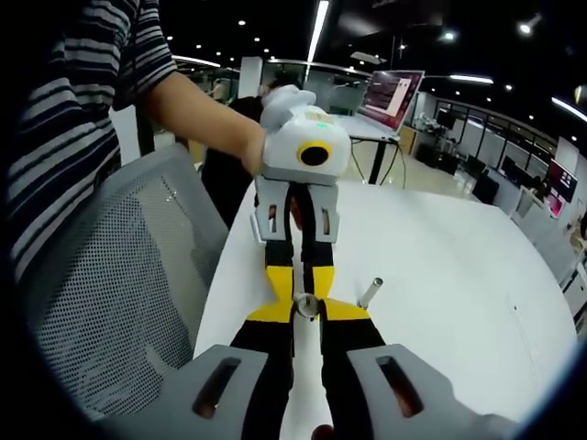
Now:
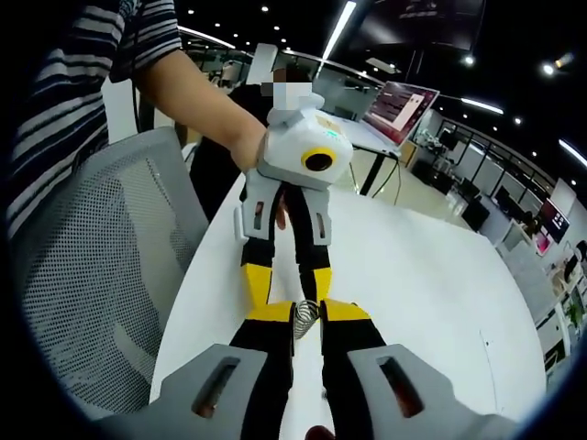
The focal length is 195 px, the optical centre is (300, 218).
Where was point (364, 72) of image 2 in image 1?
[351, 68]
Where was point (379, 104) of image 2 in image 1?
[370, 95]
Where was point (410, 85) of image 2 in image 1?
[396, 71]
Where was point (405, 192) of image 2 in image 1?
[412, 177]
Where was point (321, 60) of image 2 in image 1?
[307, 63]
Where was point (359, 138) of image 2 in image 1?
[356, 130]
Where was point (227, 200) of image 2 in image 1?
[243, 206]
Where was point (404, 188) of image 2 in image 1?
[411, 173]
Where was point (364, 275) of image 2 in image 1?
[385, 258]
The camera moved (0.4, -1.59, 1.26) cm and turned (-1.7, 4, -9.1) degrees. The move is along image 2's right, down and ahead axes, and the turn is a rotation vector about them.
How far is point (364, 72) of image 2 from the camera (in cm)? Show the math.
In image 1: (351, 68)
Lens distortion: too large to triangulate
Depth by eye: about 405.8 cm
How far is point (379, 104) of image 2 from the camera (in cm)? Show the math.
In image 1: (370, 95)
Lens distortion: too large to triangulate
Depth by eye: about 62.4 cm
